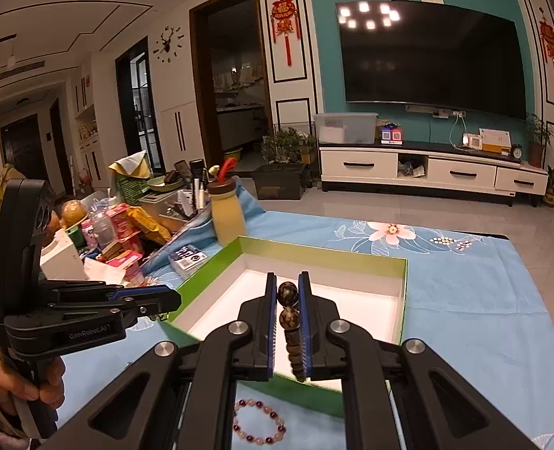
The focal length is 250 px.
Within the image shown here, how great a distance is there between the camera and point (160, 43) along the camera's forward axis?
2.190m

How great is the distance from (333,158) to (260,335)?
185.7 centimetres

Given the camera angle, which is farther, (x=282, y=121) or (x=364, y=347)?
(x=282, y=121)

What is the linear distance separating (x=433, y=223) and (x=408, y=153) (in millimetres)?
608

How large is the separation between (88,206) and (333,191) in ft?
5.728

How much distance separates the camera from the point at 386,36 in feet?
4.509

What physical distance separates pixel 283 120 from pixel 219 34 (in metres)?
2.437

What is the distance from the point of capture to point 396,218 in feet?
4.827

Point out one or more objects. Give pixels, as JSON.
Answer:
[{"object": "dark wooden bead bracelet", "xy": [287, 295]}, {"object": "pink bead bracelet", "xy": [258, 421]}]

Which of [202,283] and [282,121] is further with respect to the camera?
[282,121]

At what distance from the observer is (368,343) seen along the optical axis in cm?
6.7

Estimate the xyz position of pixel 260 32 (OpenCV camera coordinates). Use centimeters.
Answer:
(-18.6, -179.6, 177.0)

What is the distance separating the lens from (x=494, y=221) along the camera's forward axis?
120.2cm

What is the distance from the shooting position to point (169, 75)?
2365mm

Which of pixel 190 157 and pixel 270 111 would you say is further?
pixel 190 157

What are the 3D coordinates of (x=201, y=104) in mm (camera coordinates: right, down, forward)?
(-869, -1344, 2428)

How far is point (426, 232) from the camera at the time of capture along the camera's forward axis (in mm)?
470

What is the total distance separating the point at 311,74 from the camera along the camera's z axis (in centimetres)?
181.8
